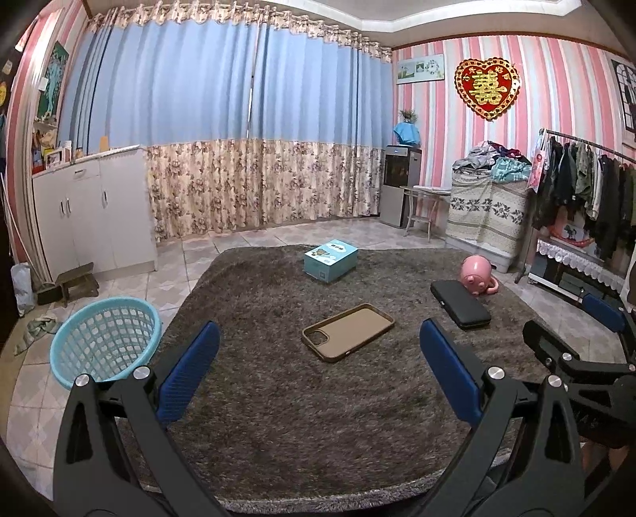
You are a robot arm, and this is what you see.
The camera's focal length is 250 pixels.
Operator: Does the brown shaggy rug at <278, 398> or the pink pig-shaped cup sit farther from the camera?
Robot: pink pig-shaped cup
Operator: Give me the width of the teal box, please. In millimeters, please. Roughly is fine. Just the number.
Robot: 84
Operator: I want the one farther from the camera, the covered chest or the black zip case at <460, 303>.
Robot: covered chest
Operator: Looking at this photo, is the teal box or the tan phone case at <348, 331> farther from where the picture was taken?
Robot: teal box
